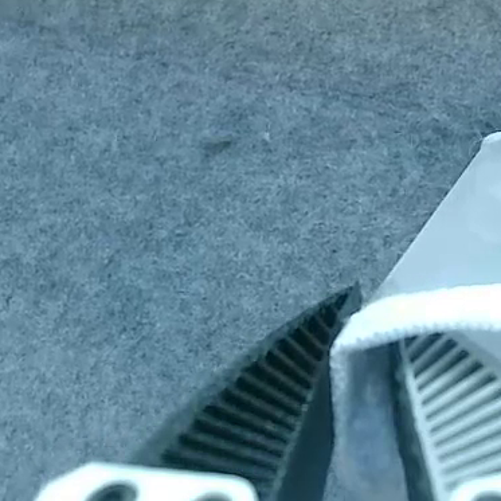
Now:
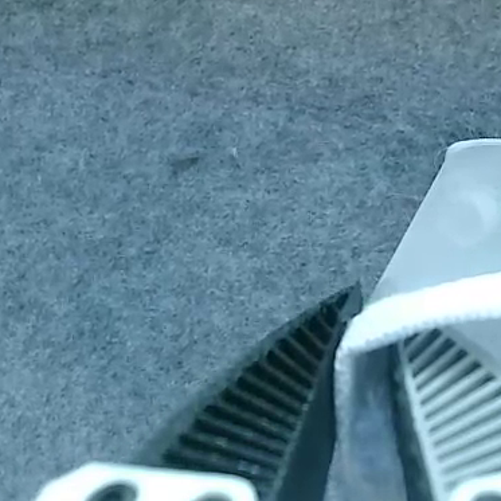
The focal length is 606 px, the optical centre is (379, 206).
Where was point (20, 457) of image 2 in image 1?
[49, 433]
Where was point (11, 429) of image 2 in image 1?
[41, 405]
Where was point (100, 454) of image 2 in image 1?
[128, 433]
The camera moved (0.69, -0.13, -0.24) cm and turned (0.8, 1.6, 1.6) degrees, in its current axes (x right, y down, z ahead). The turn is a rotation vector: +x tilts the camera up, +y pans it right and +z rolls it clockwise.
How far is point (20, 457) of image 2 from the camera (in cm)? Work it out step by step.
Same point in image 1: (49, 433)
Lens distortion: small
With the camera's turn undone = (49, 433) rotated by (-0.8, -1.6, -1.6) degrees = (32, 456)
Parallax in x = 32 - 20 = 12 px
Pixels from centre = 32 - 379 = -347 px
Depth = (focal length * move right - pixels from centre * move ahead) / parallax = (606 * 0.69 - (-347) * (-0.24)) / 12 = (418.14 - 83.28) / 12 = 334.86 / 12 = 27.9 cm
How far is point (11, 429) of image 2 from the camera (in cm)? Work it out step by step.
Same point in image 1: (41, 405)
Lens distortion: small
With the camera's turn undone = (41, 405) rotated by (-0.8, -1.6, -1.6) degrees = (23, 428)
Parallax in x = 23 - 11 = 12 px
Pixels from centre = 23 - 379 = -356 px
Depth = (focal length * move right - pixels from centre * move ahead) / parallax = (606 * 0.69 - (-356) * (-0.24)) / 12 = (418.14 - 85.44) / 12 = 332.7 / 12 = 27.7 cm
